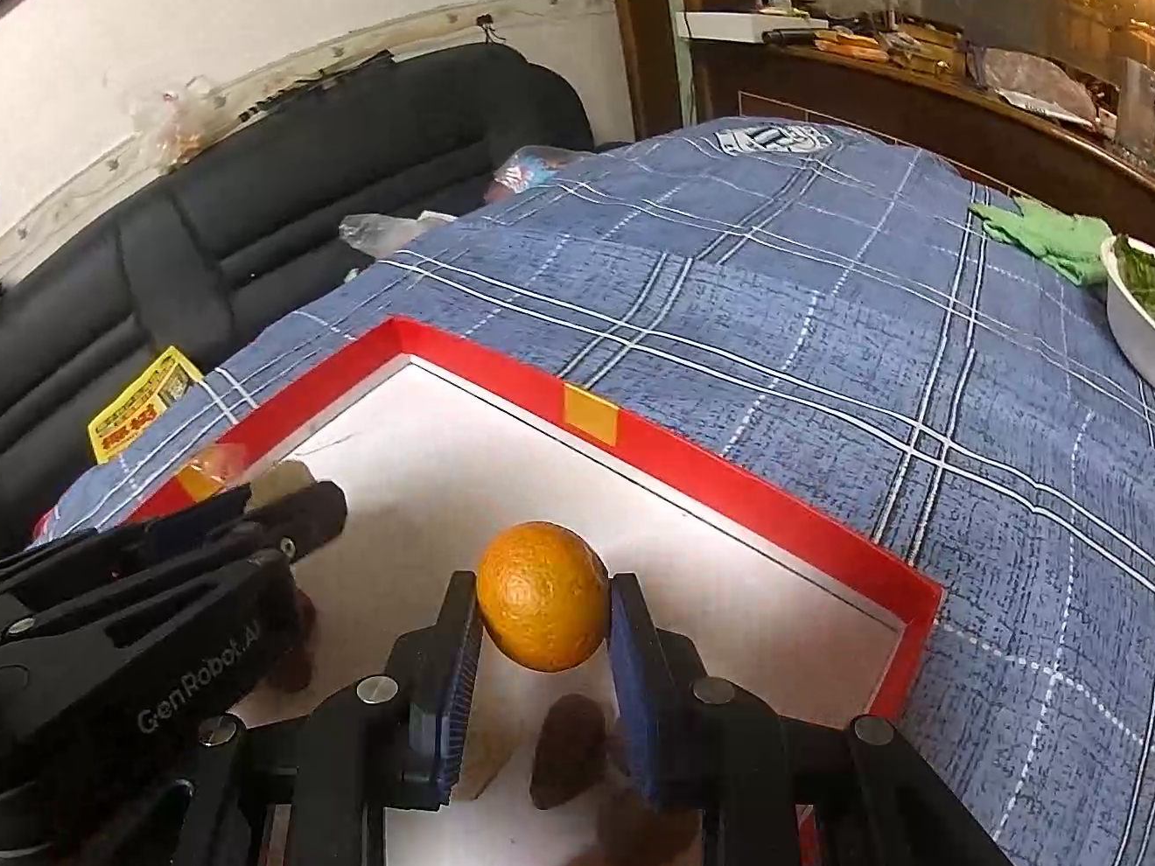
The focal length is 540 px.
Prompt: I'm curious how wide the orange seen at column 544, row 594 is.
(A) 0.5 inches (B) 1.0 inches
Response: B

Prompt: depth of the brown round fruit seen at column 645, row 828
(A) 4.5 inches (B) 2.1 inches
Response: A

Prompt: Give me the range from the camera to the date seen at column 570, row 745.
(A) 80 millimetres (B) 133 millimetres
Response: B

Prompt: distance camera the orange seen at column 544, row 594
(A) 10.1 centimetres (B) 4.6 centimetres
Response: A

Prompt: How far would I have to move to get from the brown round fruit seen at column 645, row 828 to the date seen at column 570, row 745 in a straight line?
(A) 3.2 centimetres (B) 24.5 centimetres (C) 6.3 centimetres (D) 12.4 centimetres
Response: A

